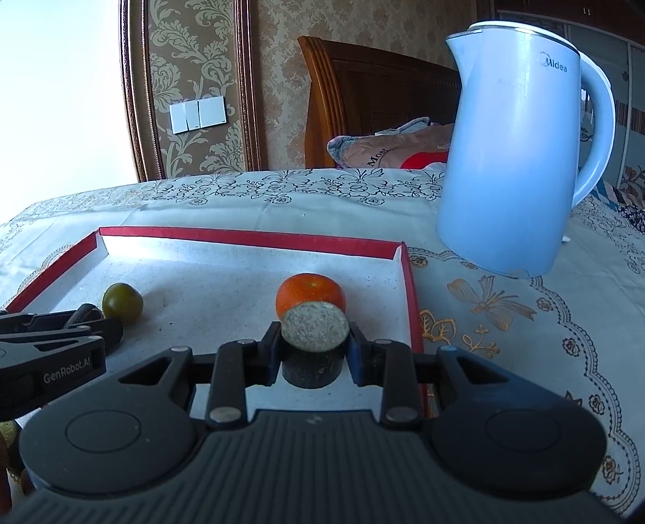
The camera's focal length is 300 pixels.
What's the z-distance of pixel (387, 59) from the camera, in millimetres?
1159 mm
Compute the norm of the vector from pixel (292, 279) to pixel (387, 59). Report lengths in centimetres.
139.0 cm
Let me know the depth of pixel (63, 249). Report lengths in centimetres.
30.3 cm
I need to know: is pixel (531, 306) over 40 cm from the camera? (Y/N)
N
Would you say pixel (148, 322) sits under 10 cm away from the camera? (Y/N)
N
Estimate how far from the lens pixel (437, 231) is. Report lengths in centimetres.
30.1 cm
